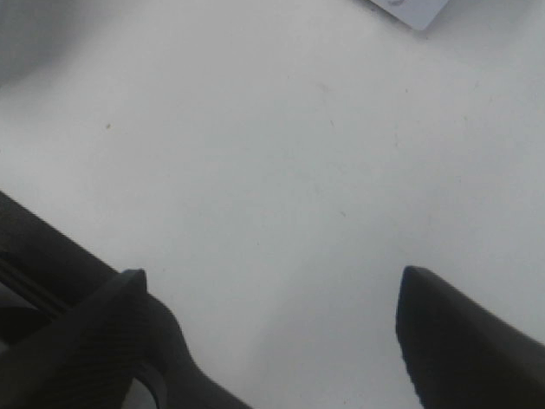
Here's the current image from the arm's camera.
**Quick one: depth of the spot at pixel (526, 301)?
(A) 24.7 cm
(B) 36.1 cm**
(B)

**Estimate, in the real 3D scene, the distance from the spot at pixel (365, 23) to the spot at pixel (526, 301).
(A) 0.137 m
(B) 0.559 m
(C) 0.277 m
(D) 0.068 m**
(C)

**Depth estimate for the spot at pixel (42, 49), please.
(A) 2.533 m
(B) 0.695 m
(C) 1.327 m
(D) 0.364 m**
(D)

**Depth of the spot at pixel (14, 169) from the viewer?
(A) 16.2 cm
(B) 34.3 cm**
(B)

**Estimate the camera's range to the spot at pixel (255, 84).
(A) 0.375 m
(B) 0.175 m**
(A)

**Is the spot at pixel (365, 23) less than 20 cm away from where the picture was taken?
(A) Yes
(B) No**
(B)

